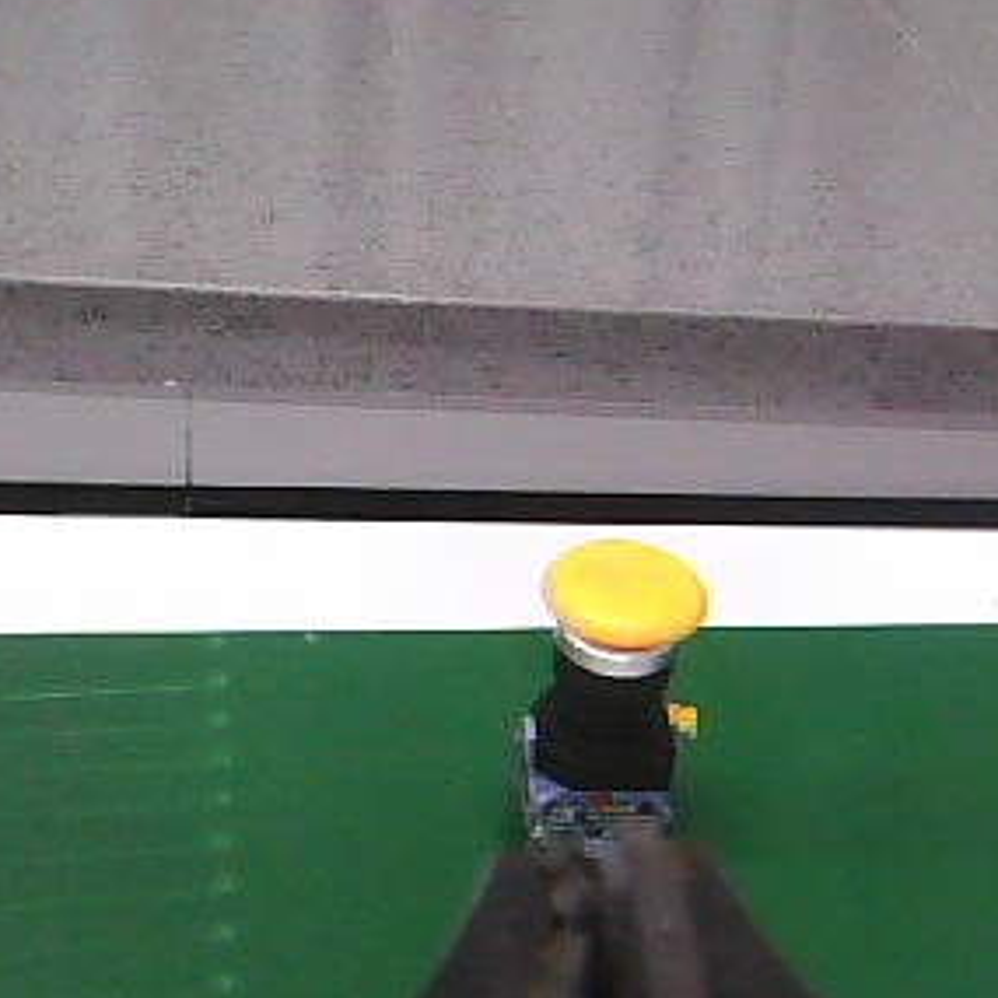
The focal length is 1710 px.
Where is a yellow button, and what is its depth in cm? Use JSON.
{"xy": [621, 593], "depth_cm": 38.6}
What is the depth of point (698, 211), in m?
0.71
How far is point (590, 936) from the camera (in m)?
0.11
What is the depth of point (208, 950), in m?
0.38
